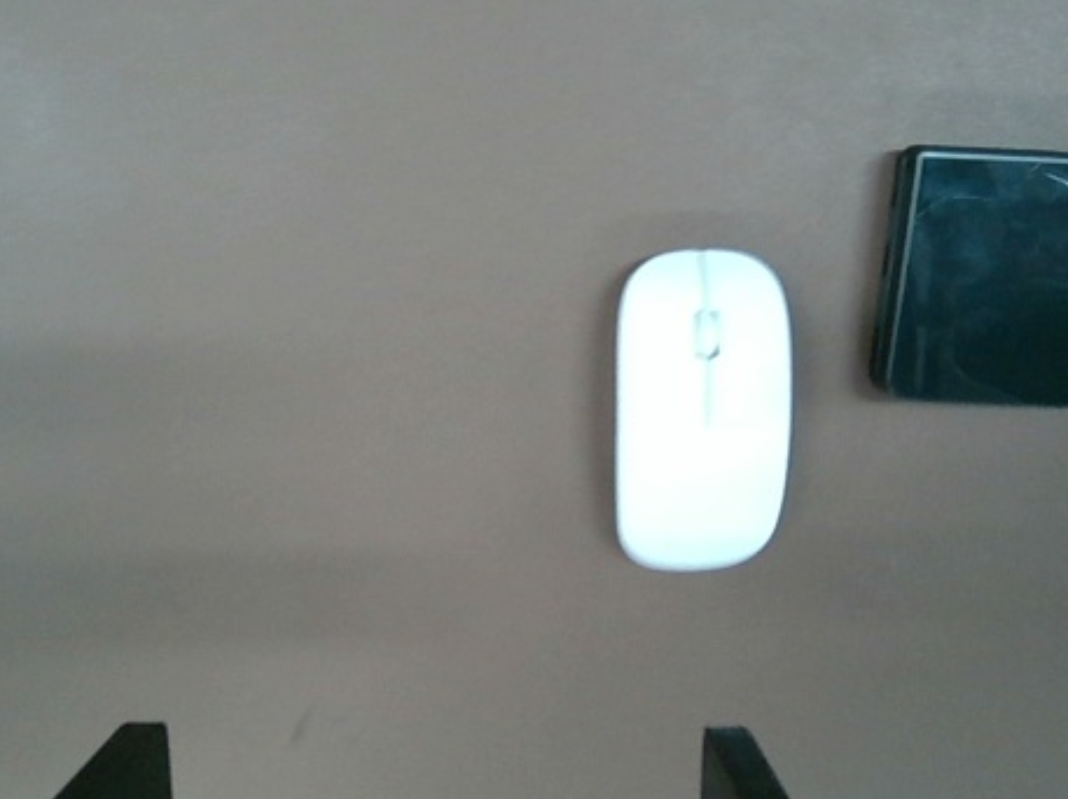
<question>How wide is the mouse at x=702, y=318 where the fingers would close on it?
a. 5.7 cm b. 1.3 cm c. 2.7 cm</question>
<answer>a</answer>
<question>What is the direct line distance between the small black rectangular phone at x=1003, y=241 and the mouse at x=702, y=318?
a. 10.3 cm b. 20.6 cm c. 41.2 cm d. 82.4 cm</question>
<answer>a</answer>
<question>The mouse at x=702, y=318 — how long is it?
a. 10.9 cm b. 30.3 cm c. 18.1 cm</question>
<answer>a</answer>
